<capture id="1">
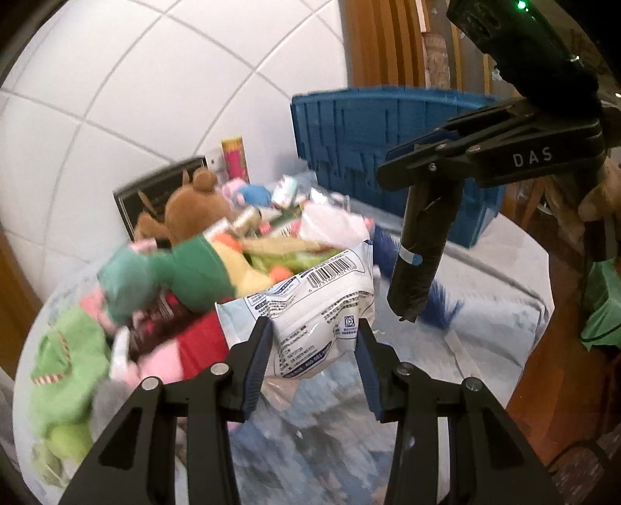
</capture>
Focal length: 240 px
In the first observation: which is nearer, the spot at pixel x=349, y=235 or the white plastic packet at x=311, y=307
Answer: white plastic packet at x=311, y=307
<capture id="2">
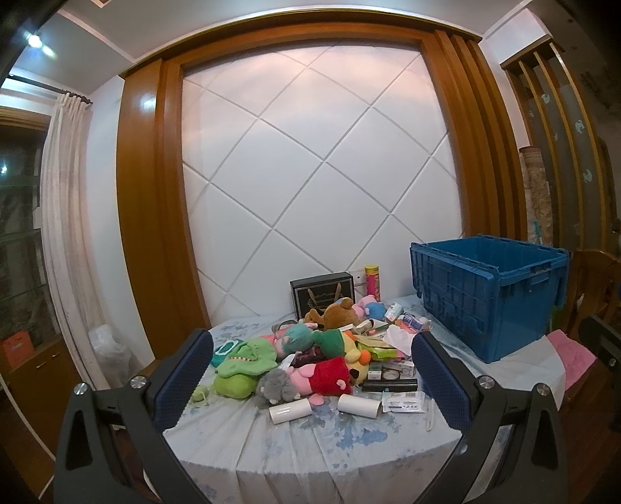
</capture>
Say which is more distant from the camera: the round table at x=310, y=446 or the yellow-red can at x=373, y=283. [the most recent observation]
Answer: yellow-red can
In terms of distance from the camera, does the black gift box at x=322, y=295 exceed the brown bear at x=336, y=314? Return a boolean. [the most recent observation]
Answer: True
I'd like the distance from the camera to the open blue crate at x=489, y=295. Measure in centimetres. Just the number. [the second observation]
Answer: 46.6
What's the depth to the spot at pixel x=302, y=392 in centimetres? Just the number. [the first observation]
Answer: 24.5
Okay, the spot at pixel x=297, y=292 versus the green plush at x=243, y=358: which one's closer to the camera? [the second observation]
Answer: green plush at x=243, y=358
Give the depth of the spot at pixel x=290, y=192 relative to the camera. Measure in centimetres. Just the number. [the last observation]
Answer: 114.9
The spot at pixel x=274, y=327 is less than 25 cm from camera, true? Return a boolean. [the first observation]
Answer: True
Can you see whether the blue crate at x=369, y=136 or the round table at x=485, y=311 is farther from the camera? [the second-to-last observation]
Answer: blue crate
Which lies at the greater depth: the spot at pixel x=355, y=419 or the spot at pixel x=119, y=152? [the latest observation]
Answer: spot at pixel x=119, y=152
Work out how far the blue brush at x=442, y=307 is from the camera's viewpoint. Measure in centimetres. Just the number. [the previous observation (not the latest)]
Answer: 29.6
